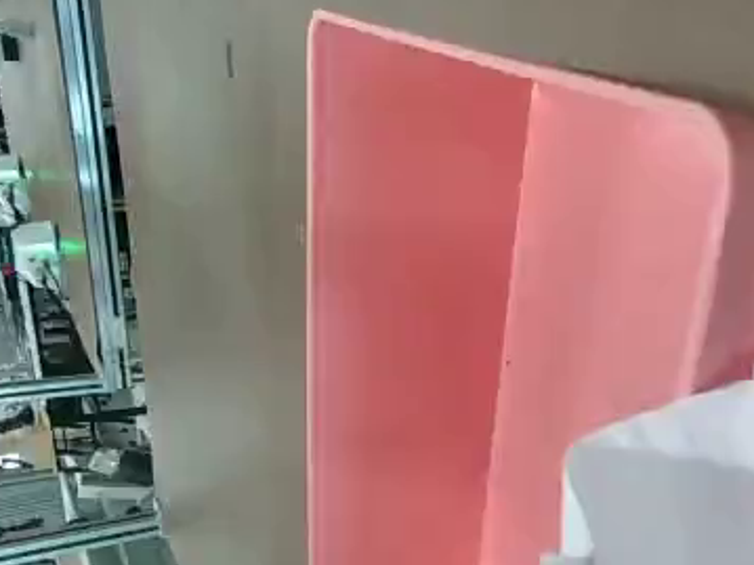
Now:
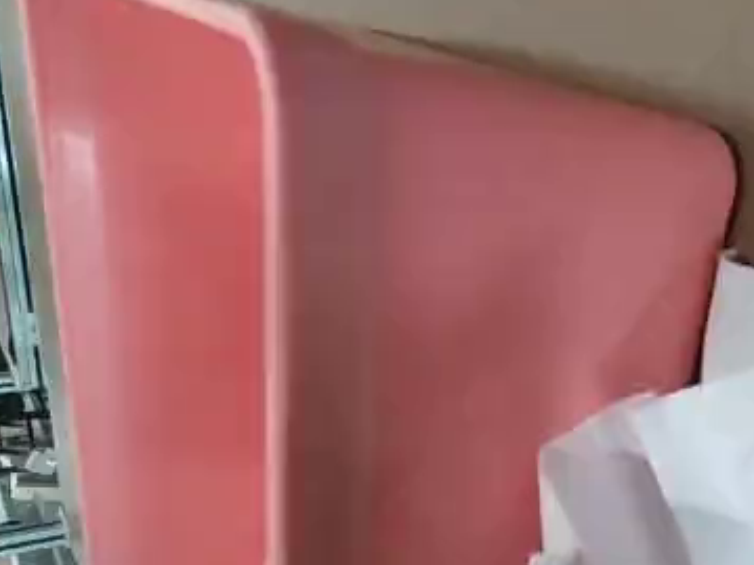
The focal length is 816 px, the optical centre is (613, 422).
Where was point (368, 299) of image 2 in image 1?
[749, 296]
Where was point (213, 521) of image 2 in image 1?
[409, 493]
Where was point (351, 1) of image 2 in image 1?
[554, 46]
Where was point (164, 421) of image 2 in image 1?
[381, 405]
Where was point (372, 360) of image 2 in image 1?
[742, 339]
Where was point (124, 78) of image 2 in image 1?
[378, 117]
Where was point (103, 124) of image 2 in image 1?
[360, 156]
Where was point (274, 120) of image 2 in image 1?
[728, 179]
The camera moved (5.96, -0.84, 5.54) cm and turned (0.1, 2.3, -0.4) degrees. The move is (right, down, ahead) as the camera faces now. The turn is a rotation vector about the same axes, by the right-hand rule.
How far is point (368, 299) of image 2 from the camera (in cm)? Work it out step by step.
Match in image 1: (749, 296)
Lens distortion: small
With the camera's turn undone = (749, 296) rotated by (-0.1, -2.3, 0.4) degrees = (716, 299)
Disparity in x = 716 − 368 = 348 px
Pixels from centre = 716 − 613 = 103 px
Depth = (focal length × move right − pixels from centre × move ahead) / disparity = (816 × 5.96 − 103 × 5.54) / 348 = (4863.36 − 570.62) / 348 = 4292.74 / 348 = 12.3 cm
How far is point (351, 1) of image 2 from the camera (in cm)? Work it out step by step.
Match in image 1: (554, 46)
Lens distortion: small
With the camera's turn undone = (554, 46) rotated by (-0.1, -2.3, 0.4) degrees = (524, 46)
Disparity in x = 524 − 351 = 173 px
Pixels from centre = 524 − 613 = -89 px
Depth = (focal length × move right − pixels from centre × move ahead) / disparity = (816 × 5.96 − (-89) × 5.54) / 173 = (4863.36 − (-493.06)) / 173 = 5356.42 / 173 = 31.0 cm
